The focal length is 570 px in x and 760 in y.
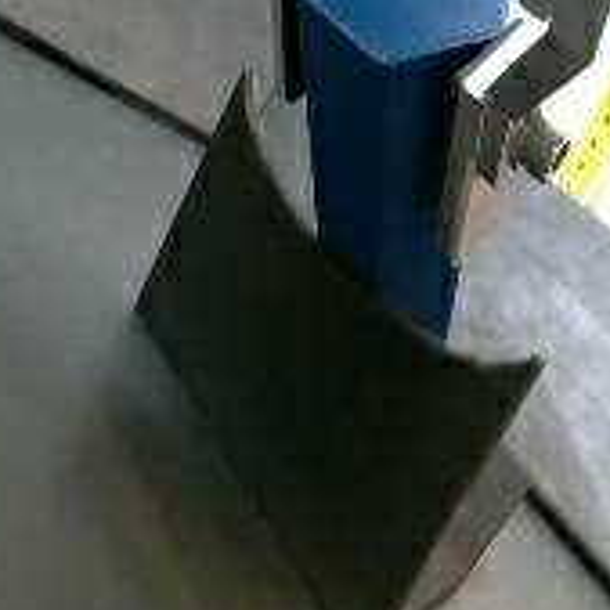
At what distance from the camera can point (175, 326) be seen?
19.7 cm

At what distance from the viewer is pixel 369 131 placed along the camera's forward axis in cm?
11.9

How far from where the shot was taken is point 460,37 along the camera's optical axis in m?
0.110

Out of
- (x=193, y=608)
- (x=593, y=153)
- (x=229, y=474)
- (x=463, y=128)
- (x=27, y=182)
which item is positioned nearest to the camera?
(x=463, y=128)

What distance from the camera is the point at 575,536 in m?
0.321

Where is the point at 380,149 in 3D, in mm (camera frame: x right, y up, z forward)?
(16, 25, 119)

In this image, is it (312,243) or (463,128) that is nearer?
(463,128)

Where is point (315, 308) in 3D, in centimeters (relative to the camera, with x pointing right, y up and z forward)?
(0.3, -0.1, 16.4)

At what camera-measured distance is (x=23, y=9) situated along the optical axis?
1.112 feet

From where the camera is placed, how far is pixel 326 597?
0.511ft

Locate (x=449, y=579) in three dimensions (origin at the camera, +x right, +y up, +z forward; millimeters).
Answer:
(50, -70, 195)

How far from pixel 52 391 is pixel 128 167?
180 mm

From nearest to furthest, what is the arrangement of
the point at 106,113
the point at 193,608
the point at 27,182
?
the point at 193,608
the point at 27,182
the point at 106,113

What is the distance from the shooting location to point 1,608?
104 mm

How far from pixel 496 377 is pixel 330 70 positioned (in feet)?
0.219

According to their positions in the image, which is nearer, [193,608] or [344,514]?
[193,608]

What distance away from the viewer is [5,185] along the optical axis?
210 mm

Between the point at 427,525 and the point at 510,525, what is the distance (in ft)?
0.576

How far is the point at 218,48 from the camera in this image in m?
0.477

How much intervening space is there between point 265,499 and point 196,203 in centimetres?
7.8

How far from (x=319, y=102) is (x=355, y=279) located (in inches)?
1.70

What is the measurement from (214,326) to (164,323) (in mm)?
23
